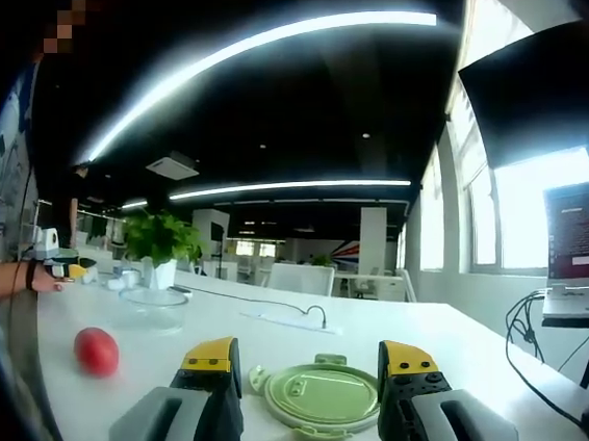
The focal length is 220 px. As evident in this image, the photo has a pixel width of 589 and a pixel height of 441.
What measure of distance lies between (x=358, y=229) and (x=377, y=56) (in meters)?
4.229

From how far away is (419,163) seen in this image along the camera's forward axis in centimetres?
336.8

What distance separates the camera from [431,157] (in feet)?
9.856

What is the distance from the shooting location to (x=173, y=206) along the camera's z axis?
17.568 ft

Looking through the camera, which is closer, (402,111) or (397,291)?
(402,111)

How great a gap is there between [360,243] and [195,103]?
4502 millimetres

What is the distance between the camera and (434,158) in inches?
111.09

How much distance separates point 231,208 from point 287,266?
454.9cm

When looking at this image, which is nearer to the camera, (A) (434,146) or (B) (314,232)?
(A) (434,146)

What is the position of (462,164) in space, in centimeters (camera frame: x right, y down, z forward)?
(165.6, -60.7, 169.0)

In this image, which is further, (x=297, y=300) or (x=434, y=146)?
(x=434, y=146)

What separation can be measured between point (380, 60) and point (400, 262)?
15.228ft

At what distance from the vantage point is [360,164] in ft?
12.312

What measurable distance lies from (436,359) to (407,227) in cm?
528.9

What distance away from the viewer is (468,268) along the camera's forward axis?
1.521m

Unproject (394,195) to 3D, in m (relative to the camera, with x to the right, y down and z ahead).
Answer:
(2.377, -0.644, 4.861)

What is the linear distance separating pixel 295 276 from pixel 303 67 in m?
2.066

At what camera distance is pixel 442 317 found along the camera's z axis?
579mm

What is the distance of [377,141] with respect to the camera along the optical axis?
3.051 m

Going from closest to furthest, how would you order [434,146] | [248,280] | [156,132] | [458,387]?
1. [458,387]
2. [434,146]
3. [156,132]
4. [248,280]

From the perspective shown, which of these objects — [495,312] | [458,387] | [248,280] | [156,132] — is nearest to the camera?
[458,387]

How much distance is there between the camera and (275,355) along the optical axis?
1.107 ft

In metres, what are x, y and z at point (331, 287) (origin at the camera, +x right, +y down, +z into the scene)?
(0.222, 0.407, 1.282)
